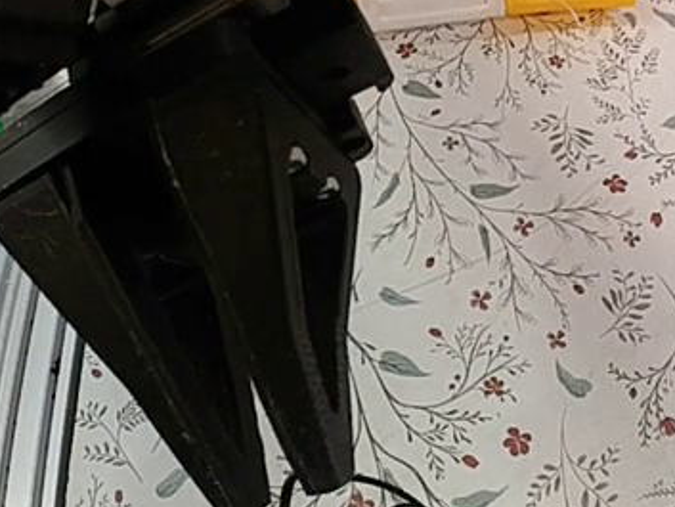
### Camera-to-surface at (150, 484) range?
About 36.6 centimetres

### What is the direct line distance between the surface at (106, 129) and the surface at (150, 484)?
About 30.9 centimetres

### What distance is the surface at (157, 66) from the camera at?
About 11.4 centimetres

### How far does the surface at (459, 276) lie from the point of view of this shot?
About 41.4 centimetres

